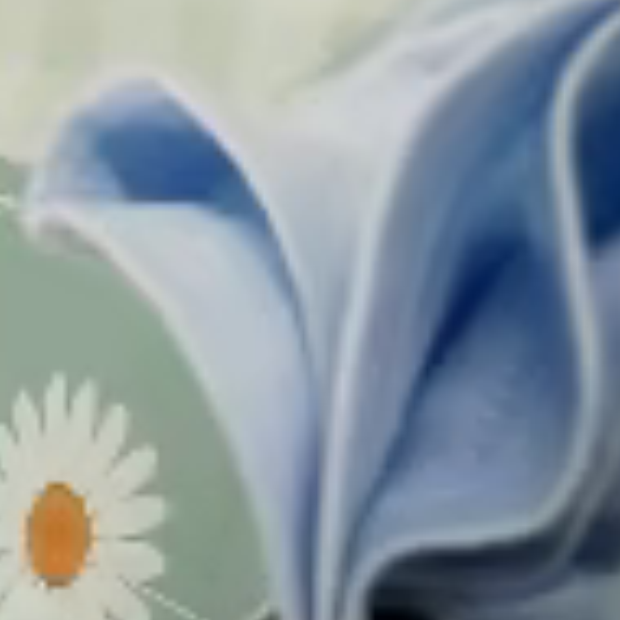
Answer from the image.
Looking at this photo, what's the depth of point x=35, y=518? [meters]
I'd estimate 0.584 meters.
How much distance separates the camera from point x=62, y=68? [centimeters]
Maybe 59.5 centimeters.
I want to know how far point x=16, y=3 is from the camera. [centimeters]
61.7 centimeters, roughly.
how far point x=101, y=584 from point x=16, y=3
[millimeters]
That's roughly 240 millimeters.
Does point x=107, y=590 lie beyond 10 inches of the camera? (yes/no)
yes
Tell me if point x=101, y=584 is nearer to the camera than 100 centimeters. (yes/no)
yes
